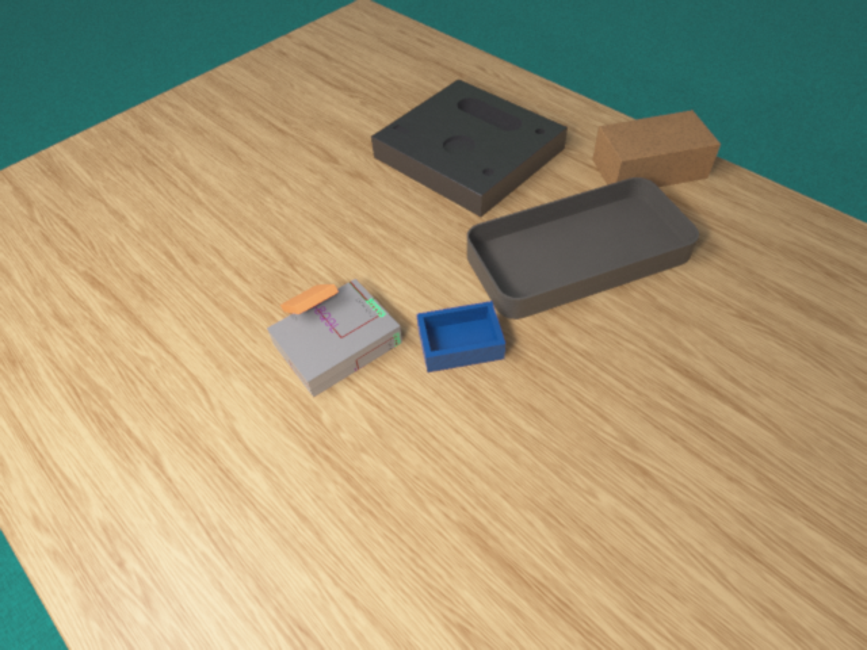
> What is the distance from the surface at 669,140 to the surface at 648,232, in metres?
0.139 metres
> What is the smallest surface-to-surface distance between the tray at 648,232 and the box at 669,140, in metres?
0.010 metres
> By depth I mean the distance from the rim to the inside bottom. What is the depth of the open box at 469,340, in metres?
0.023 metres
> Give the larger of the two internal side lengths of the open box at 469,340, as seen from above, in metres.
0.077 metres
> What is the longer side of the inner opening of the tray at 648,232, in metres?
0.267 metres
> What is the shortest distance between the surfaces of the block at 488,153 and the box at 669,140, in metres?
0.048 metres
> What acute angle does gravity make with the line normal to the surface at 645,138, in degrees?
0°
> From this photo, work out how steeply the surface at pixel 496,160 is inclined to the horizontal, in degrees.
0°
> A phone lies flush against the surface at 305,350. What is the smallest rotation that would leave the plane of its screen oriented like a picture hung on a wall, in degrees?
90°
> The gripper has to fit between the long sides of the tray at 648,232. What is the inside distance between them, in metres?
0.133 metres
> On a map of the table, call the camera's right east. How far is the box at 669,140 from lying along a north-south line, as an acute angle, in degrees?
81°
